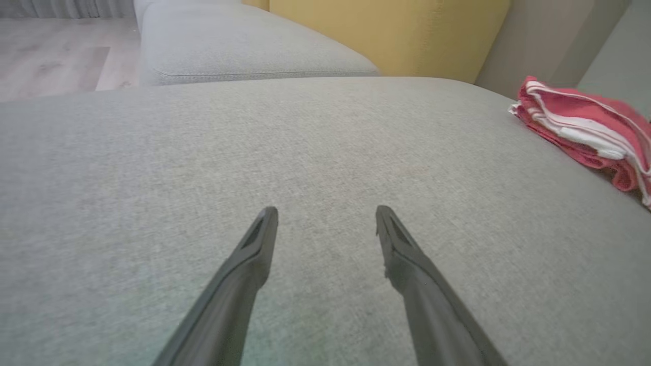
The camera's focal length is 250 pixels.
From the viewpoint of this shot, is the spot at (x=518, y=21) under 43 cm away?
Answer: No.
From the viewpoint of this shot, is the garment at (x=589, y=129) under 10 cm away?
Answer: No.
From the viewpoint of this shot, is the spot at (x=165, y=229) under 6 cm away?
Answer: No.
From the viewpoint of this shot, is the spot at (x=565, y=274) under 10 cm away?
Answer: No.
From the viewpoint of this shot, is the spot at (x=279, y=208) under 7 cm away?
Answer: No.
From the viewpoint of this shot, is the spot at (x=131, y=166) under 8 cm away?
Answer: No.
